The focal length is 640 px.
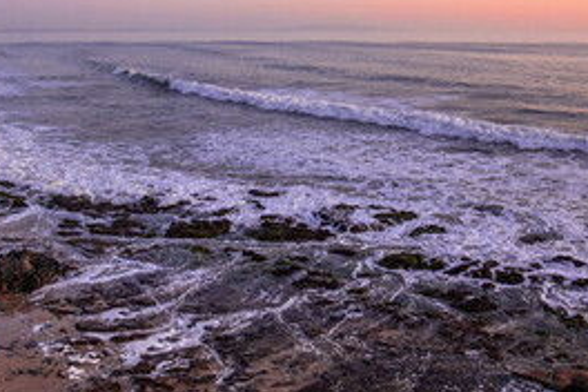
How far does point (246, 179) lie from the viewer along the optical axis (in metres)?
22.6

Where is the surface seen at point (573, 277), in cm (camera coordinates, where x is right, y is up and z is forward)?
(578, -160, 1509)

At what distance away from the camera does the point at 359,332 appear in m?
12.1

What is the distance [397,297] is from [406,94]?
112ft

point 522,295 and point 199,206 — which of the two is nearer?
point 522,295

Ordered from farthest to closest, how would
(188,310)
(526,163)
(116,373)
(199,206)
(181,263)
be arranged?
1. (526,163)
2. (199,206)
3. (181,263)
4. (188,310)
5. (116,373)

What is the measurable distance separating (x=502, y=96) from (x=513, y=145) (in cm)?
1541

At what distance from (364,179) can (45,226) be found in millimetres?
11187

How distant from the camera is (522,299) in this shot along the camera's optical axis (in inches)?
547

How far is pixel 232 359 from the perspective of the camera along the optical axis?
10796 millimetres

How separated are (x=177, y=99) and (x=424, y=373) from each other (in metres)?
37.7

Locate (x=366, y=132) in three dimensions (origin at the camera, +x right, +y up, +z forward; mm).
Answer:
(3441, 3289, 32840)

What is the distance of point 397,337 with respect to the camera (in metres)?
12.0

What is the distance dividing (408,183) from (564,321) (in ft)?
33.3

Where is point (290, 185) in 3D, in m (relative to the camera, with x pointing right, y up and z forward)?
(-0.21, 0.41, 21.88)

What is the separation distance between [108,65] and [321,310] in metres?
65.7

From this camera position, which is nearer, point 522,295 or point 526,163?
point 522,295

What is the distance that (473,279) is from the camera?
48.7ft

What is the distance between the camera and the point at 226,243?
16115 mm

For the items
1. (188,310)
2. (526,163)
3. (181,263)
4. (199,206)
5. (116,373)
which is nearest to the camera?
(116,373)

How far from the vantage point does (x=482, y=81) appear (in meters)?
53.4

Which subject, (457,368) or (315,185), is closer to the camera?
(457,368)

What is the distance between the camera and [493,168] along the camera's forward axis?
25.6 metres
